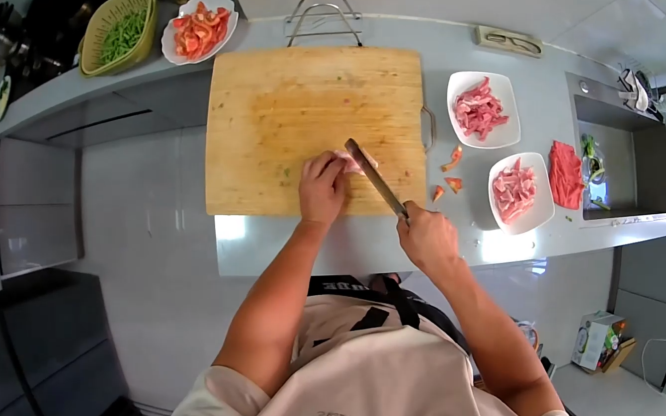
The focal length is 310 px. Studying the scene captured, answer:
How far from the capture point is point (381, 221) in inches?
25.05

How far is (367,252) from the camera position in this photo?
661mm

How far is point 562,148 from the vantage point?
60.3cm

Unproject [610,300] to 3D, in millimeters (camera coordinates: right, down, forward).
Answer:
(1850, 635, 1340)

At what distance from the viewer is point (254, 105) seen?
0.59 m

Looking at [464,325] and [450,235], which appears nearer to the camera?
[464,325]

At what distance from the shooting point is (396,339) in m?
0.38

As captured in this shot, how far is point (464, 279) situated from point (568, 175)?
0.48m

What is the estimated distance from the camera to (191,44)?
565mm

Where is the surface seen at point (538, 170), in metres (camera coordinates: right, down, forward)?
(0.457, -0.087, 0.569)

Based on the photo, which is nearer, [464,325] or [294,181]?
[464,325]

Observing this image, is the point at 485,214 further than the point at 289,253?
Yes

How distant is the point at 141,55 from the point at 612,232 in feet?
8.21

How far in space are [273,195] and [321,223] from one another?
4.96 inches

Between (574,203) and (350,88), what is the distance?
620mm

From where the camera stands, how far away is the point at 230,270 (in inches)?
24.45

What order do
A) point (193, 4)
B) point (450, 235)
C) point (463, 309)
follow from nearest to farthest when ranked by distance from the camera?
point (463, 309) → point (450, 235) → point (193, 4)

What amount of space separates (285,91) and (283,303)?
417 millimetres

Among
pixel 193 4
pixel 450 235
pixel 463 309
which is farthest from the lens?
pixel 193 4

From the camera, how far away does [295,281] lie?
429mm

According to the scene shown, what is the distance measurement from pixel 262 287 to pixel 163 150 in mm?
1537

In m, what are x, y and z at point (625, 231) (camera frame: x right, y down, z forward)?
(1.867, 0.152, 1.281)

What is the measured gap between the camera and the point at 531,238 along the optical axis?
2.02m
